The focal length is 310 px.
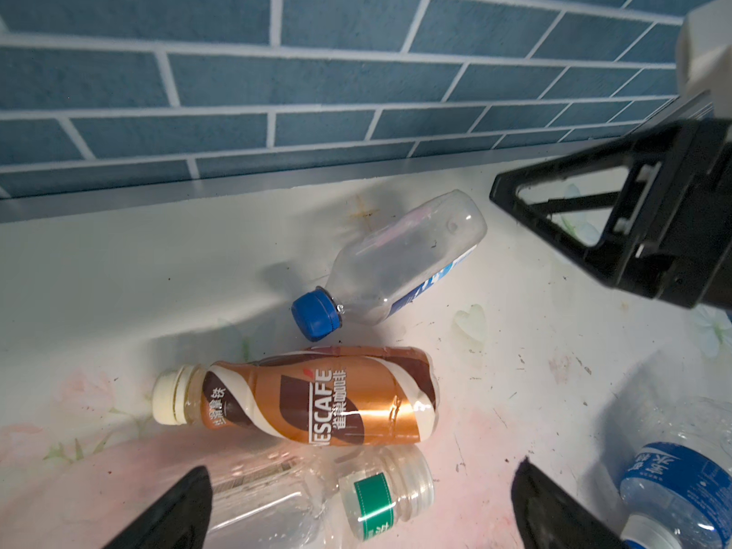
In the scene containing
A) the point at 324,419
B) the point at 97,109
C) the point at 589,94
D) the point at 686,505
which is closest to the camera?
the point at 324,419

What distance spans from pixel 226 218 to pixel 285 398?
147mm

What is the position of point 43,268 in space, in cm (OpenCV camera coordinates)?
(-21.2, -0.4, 19.8)

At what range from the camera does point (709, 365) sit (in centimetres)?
37.0

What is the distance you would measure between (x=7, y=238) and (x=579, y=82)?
0.51 metres

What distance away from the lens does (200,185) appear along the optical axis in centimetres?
26.6

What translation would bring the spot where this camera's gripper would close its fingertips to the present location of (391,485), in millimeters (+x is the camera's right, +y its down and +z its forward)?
(18, 58, 83)

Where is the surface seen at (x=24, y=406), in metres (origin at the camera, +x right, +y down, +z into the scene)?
(-0.201, 0.072, 0.171)

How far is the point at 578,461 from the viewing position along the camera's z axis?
270 millimetres

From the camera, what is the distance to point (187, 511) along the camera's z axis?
0.247 feet

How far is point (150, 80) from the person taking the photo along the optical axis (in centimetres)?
19.0

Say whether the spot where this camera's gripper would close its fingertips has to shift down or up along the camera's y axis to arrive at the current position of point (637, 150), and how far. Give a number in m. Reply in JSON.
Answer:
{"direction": "up", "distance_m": 0.108}

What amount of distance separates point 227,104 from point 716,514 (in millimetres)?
449

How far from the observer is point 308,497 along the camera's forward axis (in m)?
0.20

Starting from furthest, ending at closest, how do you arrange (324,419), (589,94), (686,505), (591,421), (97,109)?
(589,94) > (591,421) > (686,505) > (97,109) > (324,419)

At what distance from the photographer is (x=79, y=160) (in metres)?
0.22

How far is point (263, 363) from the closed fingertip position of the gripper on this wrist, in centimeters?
11.3

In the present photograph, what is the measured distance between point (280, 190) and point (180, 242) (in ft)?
0.29

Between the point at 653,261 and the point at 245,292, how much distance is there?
9.52 inches

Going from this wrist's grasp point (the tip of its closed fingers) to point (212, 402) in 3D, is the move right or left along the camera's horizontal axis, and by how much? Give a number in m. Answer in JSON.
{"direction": "left", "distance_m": 0.085}

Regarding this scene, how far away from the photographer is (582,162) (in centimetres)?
15.8

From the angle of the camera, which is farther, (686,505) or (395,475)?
(686,505)

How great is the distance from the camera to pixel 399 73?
0.821 feet

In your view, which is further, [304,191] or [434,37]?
[304,191]

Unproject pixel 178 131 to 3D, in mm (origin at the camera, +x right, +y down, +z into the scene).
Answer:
(-135, -94, 226)

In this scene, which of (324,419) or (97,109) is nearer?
(324,419)

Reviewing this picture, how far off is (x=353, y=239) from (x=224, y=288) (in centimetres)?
11.3
